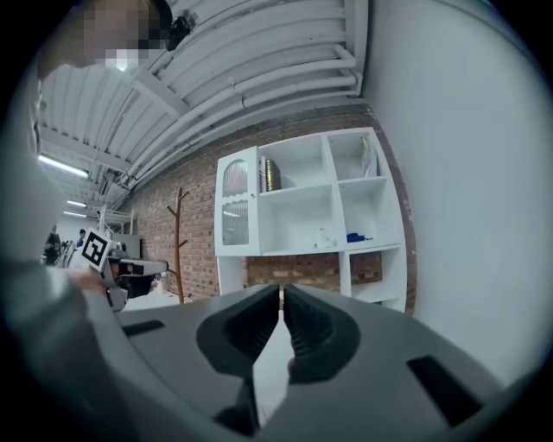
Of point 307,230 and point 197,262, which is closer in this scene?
point 307,230

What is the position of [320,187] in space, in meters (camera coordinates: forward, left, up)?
(0.639, -0.206, 0.162)

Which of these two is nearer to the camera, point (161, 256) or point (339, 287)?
point (339, 287)

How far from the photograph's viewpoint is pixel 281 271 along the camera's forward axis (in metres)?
0.913

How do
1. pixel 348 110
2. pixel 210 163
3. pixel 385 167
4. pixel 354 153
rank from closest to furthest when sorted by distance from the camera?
pixel 385 167
pixel 354 153
pixel 348 110
pixel 210 163

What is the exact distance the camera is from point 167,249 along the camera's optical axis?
1322mm

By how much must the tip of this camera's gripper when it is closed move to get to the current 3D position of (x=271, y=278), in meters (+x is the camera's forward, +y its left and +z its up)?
(0.817, 0.052, -0.387)

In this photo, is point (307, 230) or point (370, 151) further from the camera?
point (307, 230)

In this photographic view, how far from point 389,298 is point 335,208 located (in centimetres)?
50.8

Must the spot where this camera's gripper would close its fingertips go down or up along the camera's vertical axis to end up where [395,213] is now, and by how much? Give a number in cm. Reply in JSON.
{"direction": "up", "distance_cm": 8.1}

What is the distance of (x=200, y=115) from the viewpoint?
3.310 feet

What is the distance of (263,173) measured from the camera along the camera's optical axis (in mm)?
737

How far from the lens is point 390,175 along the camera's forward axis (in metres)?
0.517

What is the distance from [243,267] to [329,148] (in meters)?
1.020

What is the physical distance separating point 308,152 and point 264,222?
543mm

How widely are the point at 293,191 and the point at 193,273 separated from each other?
1.270 m

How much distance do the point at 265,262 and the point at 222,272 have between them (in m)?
0.333

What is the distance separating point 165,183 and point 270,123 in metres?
1.719

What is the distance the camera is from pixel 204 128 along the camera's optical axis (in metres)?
1.098

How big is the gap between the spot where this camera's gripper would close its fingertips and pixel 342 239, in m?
0.533

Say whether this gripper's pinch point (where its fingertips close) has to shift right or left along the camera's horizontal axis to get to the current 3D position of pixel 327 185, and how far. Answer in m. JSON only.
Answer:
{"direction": "right", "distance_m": 0.244}

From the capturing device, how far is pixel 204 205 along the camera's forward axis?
3.976ft

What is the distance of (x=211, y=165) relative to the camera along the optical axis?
4.202ft

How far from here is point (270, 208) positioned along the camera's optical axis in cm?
86.0

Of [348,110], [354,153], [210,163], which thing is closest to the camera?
[354,153]

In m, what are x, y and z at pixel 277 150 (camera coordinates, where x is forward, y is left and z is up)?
(0.773, 0.012, 0.439)

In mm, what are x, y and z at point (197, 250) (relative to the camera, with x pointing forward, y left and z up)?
(1162, 822, -314)
